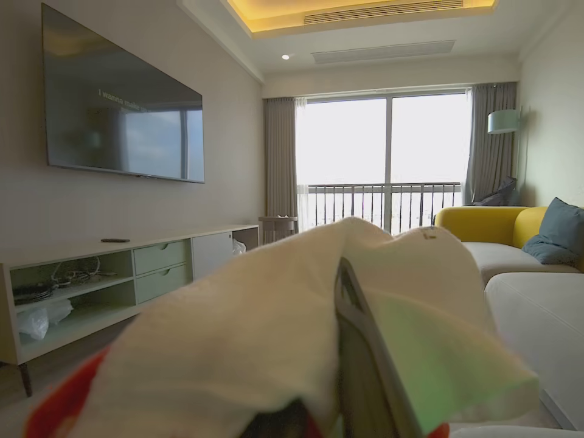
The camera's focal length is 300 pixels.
The camera's distance to the spot at pixel (x=478, y=204) comes out to 10 ft.
Of the spot at pixel (x=529, y=64) and the spot at pixel (x=581, y=221), the more distant from the viewpoint is the spot at pixel (x=529, y=64).
Along the camera's viewing axis, the spot at pixel (x=104, y=252) is 4 ft out.
